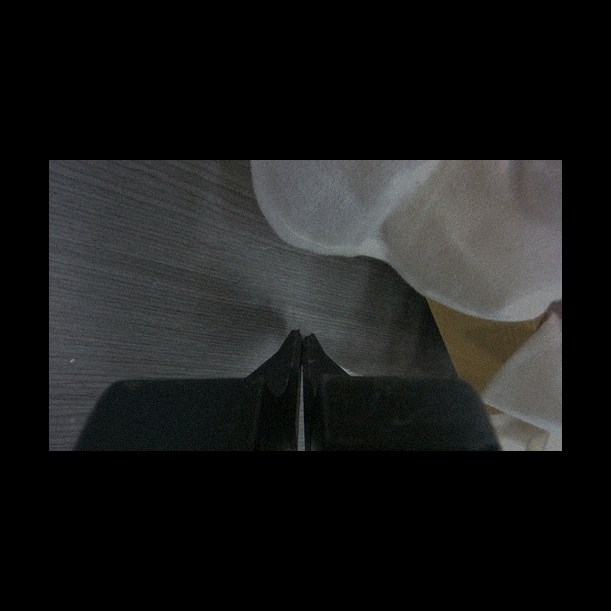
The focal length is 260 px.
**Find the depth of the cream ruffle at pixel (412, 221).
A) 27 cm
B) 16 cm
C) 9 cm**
C

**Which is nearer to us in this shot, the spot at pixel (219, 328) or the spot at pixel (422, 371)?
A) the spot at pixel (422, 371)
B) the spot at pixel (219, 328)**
B

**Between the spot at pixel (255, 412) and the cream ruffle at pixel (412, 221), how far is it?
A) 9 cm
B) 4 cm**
A

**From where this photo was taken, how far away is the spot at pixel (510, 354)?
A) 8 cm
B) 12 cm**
B

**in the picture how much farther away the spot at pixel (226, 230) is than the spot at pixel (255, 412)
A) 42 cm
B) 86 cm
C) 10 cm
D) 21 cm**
C

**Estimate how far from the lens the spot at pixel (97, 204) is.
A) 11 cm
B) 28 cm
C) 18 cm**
A

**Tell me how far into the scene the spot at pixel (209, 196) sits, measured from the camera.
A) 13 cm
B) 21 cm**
A

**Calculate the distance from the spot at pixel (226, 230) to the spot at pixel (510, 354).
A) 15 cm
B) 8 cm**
A

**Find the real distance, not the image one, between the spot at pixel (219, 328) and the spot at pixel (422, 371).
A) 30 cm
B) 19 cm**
B

